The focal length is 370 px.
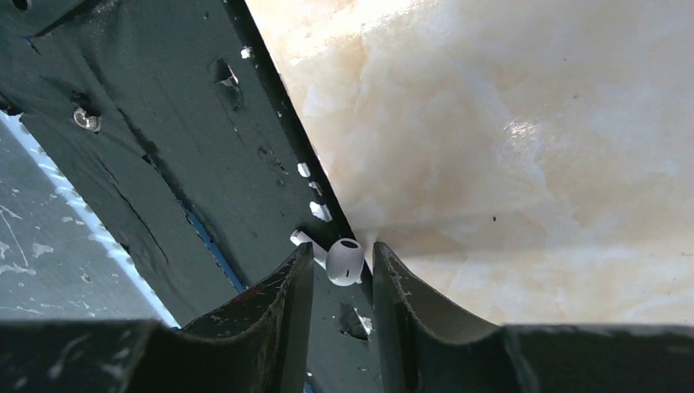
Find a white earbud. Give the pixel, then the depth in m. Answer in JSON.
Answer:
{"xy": [344, 261], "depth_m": 0.149}

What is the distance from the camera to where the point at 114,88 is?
0.138 m

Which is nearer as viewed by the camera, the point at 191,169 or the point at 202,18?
the point at 202,18

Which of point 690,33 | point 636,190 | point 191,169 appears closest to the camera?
point 690,33

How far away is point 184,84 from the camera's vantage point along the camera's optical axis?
0.432ft

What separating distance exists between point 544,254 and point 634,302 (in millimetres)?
38

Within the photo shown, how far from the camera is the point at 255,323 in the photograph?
0.069 meters

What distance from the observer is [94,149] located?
154 mm

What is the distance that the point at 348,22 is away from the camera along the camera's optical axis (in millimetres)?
109

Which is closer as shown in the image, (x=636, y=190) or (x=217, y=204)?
(x=636, y=190)

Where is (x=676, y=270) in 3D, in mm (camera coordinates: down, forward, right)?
(25, 121, 111)

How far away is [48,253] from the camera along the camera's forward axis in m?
0.203

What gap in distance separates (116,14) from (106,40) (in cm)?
1.1

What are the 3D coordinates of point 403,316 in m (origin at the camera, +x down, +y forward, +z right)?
(0.025, 0.078, 0.012)

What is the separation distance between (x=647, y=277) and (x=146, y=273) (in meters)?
0.216

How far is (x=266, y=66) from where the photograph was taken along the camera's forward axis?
0.408 feet

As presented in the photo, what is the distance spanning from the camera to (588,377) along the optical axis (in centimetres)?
3.1

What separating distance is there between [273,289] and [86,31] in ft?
0.377
